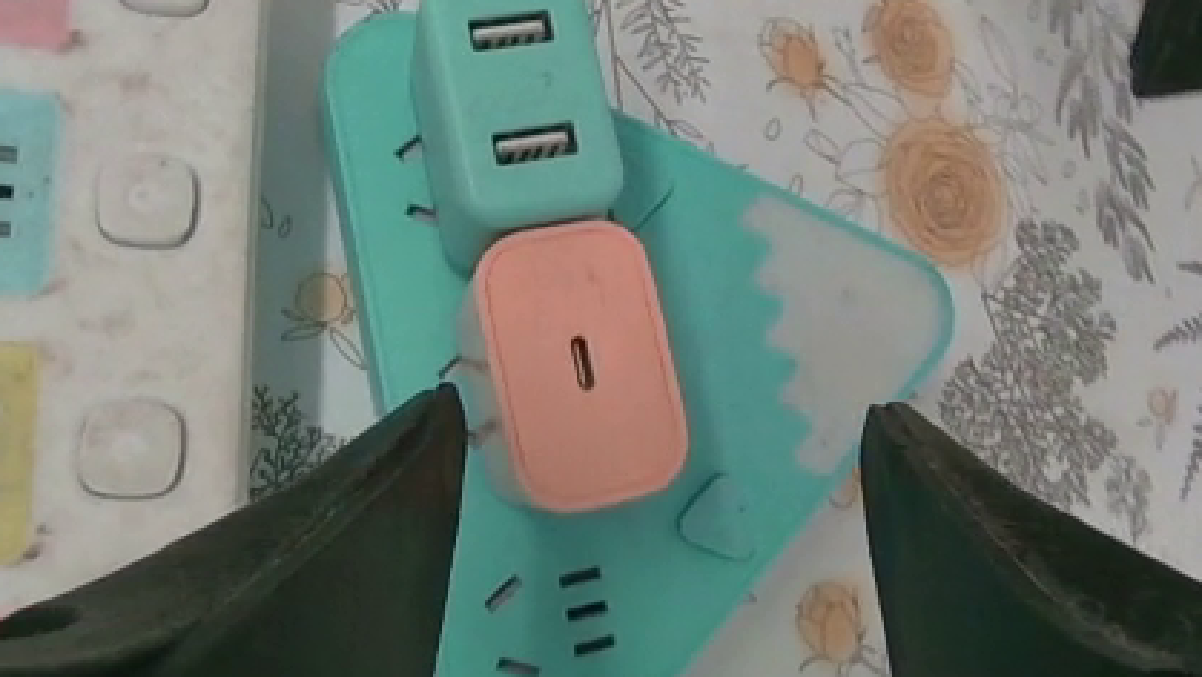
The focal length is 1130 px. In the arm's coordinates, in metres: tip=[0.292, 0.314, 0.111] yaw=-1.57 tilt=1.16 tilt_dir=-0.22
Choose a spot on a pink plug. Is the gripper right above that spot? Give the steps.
Pink plug: pixel (578, 365)
Going straight down, the gripper lands at: (599, 439)
Gap right in the picture ≈ -0.003 m
Gap up in the picture ≈ 0.012 m
Picture right, in the arm's axes = (cos(yaw), sin(yaw)) = (cos(-1.57), sin(-1.57)) = (0.001, -1.000)
Picture up, in the arm's axes = (-sin(yaw), cos(yaw)) = (1.000, 0.001)
Move = gap right * picture right + gap up * picture up = -0.003 * (0.001, -1.000) + 0.012 * (1.000, 0.001) = (0.012, 0.003) m
New position = tip + move = (0.292, 0.314) + (0.012, 0.003) = (0.304, 0.317) m
Length of the move = sqrt(0.012^2 + 0.003^2) = 0.012 m
Lined up (within 0.02 m)? 0.012 < 0.02, so yes
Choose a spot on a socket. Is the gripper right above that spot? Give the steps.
Socket: pixel (741, 457)
Going straight down, the gripper lands at: (599, 439)
Gap right in the picture ≈ 0.044 m
Gap up in the picture ≈ 0.002 m
Picture right, in the arm's axes = (cos(yaw), sin(yaw)) = (cos(-1.57), sin(-1.57)) = (0.001, -1.000)
Picture up, in the arm's axes = (-sin(yaw), cos(yaw)) = (1.000, 0.001)
Move = gap right * picture right + gap up * picture up = 0.044 * (0.001, -1.000) + 0.002 * (1.000, 0.001) = (0.002, -0.044) m
New position = tip + move = (0.292, 0.314) + (0.002, -0.044) = (0.294, 0.270) m
Length of the move = sqrt(0.002^2 + (-0.044)^2) = 0.044 m
Lined up (within 0.02 m)? 0.044 >= 0.02, so no
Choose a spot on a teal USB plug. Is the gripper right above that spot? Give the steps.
Teal USB plug: pixel (509, 127)
Going straight down, the gripper lands at: (599, 439)
Gap right in the picture ≈ -0.017 m
Gap up in the picture ≈ 0.046 m
Picture right, in the arm's axes = (cos(yaw), sin(yaw)) = (cos(-1.57), sin(-1.57)) = (0.001, -1.000)
Picture up, in the arm's axes = (-sin(yaw), cos(yaw)) = (1.000, 0.001)
Move = gap right * picture right + gap up * picture up = -0.017 * (0.001, -1.000) + 0.046 * (1.000, 0.001) = (0.046, 0.017) m
New position = tip + move = (0.292, 0.314) + (0.046, 0.017) = (0.338, 0.331) m
Length of the move = sqrt(0.046^2 + 0.017^2) = 0.049 m
Lined up (within 0.02 m)? 0.049 >= 0.02, so no
